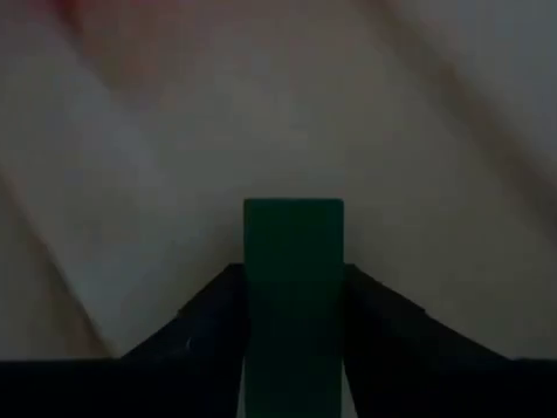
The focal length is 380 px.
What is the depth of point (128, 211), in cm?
12.1
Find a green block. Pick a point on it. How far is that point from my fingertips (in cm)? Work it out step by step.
Where the fingertips would meet: pixel (292, 277), depth ≈ 10.9 cm
Green block: pixel (294, 297), depth ≈ 9.0 cm
Forward = object depth − fingertip depth = 9.0 − 10.9 = -1.9 cm
Right of the fingertips ≈ -0.1 cm
Down from the fingertips ≈ 0.2 cm
Straight-line distance = √(forward² + right² + down²) = √((-1.9)² + (-0.1)² + 0.2²) = 1.9 cm
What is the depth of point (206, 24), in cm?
12.2
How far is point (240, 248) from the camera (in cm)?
11.9
